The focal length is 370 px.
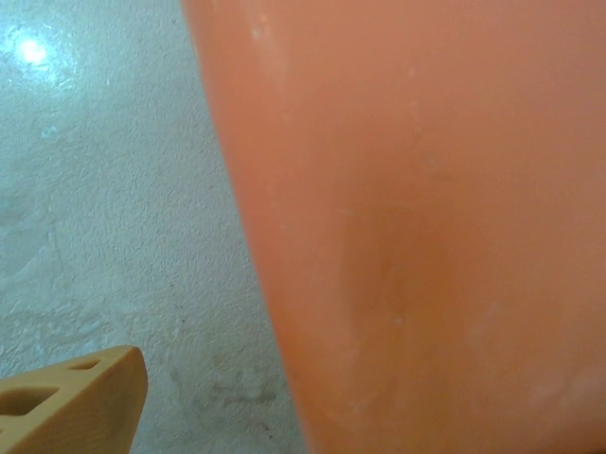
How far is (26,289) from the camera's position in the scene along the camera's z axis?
11.4 centimetres

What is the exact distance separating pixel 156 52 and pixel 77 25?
0.031 meters

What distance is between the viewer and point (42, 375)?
0.247ft

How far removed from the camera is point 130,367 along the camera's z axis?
88 mm

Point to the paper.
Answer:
[426, 227]

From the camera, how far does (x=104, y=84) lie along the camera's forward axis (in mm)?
120

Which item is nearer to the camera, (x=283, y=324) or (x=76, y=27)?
(x=283, y=324)

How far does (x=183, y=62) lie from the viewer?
11.9 centimetres

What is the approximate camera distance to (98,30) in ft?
0.402

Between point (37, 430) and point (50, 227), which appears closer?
point (37, 430)

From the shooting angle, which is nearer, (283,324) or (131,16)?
(283,324)

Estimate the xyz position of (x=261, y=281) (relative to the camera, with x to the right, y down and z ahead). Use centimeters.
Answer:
(-1.1, 1.7, 10.8)

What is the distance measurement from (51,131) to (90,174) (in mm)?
21

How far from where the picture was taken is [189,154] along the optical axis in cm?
11.5

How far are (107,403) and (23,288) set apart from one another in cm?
6.1

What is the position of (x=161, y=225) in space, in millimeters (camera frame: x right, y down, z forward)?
(-42, 0, 113)

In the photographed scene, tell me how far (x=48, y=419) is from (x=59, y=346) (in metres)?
0.059

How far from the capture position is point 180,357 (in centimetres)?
10.8
